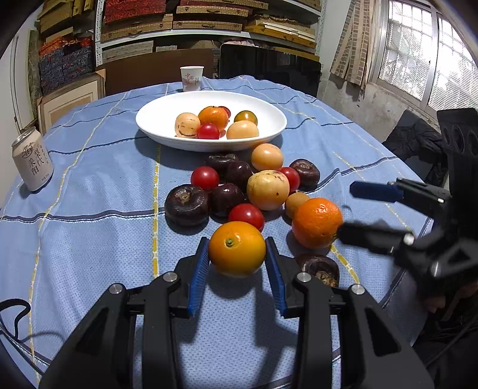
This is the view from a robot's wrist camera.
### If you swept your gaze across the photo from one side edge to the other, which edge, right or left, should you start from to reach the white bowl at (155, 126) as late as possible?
Right

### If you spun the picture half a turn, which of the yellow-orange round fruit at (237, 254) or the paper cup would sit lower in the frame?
The paper cup

